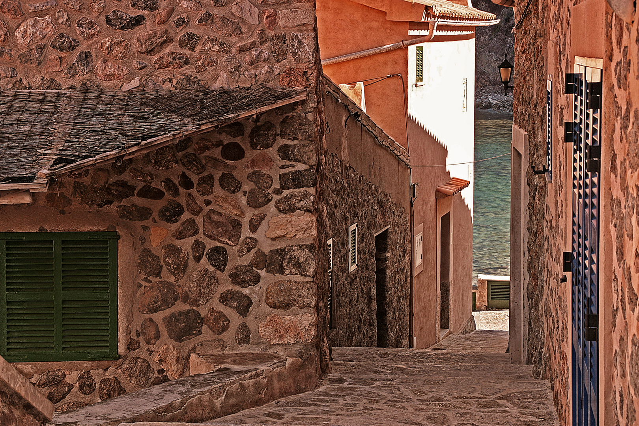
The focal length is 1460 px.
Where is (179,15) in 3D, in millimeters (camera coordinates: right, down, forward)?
(-1095, -1539, 11430)

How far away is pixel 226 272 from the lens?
38.1ft

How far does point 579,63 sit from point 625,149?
7.62 feet

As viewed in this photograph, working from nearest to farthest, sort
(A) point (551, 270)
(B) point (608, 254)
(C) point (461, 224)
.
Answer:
(B) point (608, 254) → (A) point (551, 270) → (C) point (461, 224)

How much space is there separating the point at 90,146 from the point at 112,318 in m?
2.75

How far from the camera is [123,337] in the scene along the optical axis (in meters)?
11.6

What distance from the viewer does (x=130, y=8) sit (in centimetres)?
1137

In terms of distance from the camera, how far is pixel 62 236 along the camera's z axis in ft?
37.8

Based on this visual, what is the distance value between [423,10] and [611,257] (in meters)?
21.1

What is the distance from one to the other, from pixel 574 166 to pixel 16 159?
3.43m

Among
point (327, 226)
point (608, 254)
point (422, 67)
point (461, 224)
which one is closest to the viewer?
point (608, 254)

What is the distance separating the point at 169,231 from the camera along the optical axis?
11.5 metres

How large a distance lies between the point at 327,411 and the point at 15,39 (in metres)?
3.79

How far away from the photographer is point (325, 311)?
12500mm

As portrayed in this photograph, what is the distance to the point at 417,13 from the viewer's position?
2619cm

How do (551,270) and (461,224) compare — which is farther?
(461,224)

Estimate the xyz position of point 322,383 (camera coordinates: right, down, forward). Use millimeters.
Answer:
(24, 1409, 12086)

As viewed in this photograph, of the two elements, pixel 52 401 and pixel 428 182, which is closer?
pixel 52 401

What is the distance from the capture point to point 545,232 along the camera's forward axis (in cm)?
1177

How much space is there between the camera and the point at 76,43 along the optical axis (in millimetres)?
11391

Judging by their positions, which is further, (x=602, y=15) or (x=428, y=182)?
(x=428, y=182)

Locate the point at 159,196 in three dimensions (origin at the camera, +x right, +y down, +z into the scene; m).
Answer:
(-1.25, -0.13, 11.39)

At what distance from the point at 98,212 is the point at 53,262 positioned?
1.98ft
